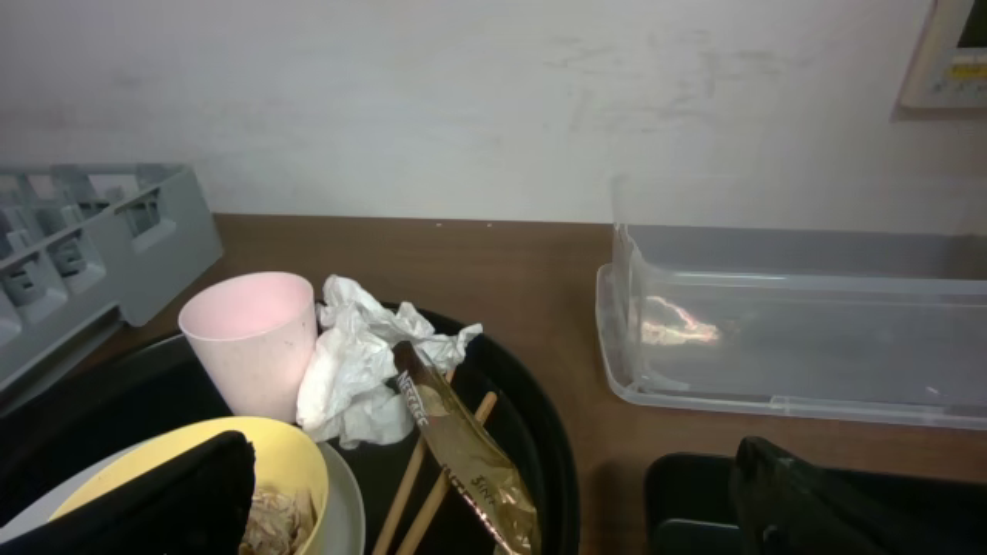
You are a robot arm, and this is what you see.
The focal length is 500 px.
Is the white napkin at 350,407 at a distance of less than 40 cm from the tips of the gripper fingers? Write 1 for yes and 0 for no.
1

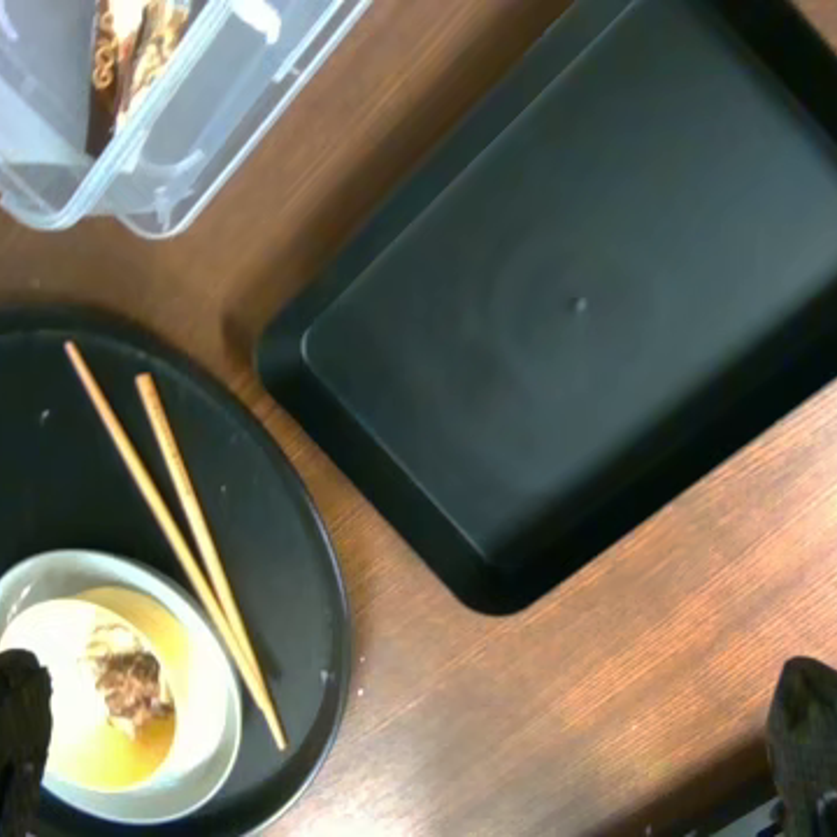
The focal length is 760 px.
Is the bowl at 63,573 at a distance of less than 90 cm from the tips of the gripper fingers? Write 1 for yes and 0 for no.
1

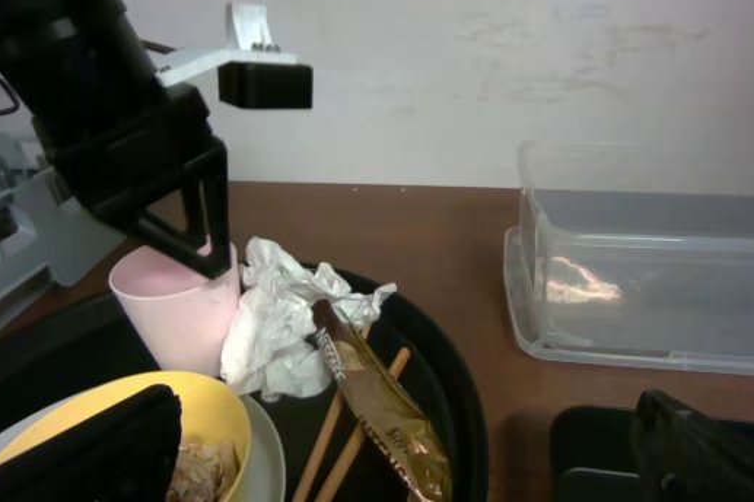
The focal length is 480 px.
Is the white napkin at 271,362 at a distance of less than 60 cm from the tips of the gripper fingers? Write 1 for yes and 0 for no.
1

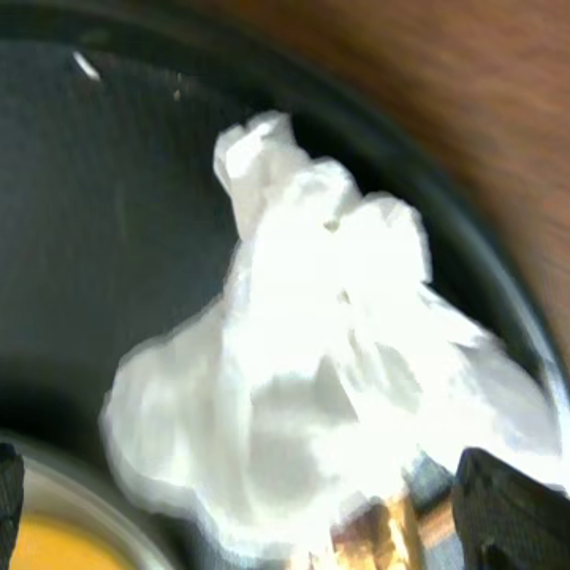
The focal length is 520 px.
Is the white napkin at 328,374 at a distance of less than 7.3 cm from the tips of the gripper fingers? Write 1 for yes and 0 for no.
1

